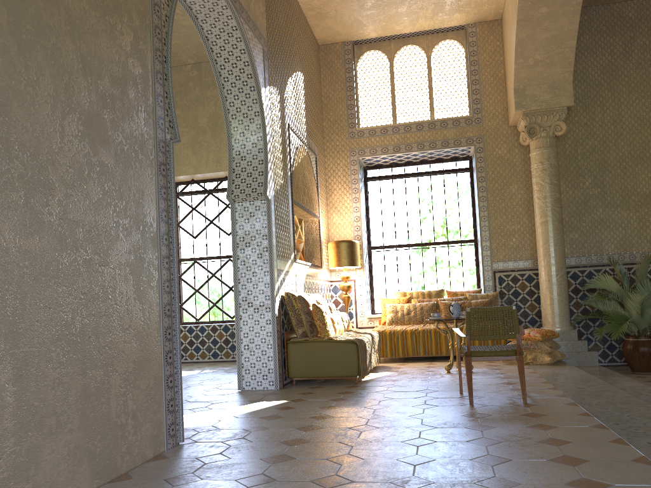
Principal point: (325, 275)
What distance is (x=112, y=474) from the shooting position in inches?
179

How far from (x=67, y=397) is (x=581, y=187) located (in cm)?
1219

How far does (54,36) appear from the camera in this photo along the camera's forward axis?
4161mm

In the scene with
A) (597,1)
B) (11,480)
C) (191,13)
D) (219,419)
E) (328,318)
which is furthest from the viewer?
(597,1)

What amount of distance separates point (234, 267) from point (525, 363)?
19.1 feet

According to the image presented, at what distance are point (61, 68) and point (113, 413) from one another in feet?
8.92

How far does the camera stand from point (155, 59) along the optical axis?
18.6ft

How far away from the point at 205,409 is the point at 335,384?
8.44 feet

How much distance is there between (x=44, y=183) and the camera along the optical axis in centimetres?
396

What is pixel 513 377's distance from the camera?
9.16 meters

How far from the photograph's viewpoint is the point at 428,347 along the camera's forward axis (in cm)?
1221

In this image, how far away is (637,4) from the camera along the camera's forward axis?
12909 millimetres

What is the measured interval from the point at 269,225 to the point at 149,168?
3.86 meters

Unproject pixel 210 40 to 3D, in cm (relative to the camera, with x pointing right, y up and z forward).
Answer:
(-176, 359, 860)

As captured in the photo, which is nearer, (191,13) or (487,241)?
(191,13)

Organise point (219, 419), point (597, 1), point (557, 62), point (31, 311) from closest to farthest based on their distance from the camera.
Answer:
1. point (31, 311)
2. point (219, 419)
3. point (557, 62)
4. point (597, 1)

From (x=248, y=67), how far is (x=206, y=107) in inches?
256

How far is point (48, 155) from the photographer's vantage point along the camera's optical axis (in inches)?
158

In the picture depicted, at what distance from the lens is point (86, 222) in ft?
14.4

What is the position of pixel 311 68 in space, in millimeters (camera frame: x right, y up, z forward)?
(-336, 4871, 13230)

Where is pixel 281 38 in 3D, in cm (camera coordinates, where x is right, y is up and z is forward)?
(-84, 450, 1069)

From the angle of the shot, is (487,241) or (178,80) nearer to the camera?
(487,241)

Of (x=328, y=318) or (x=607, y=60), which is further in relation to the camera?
(x=607, y=60)
